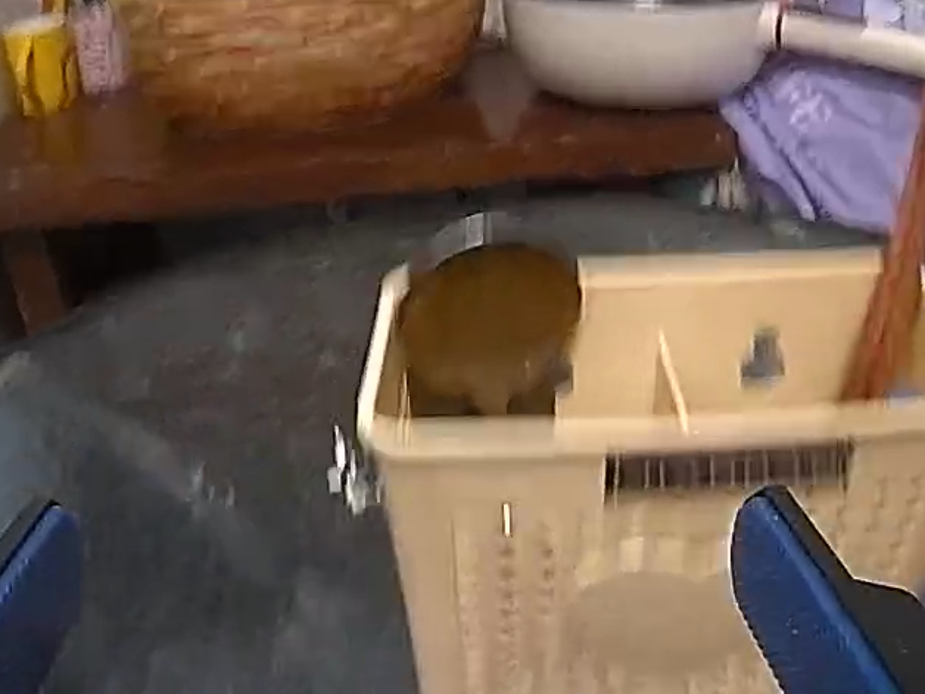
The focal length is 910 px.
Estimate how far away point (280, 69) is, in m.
0.790
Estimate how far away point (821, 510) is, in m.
0.173
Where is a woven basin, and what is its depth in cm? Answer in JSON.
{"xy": [342, 33], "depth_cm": 77.9}
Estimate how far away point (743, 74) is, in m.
0.815
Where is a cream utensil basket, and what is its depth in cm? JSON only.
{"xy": [588, 665], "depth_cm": 20.1}
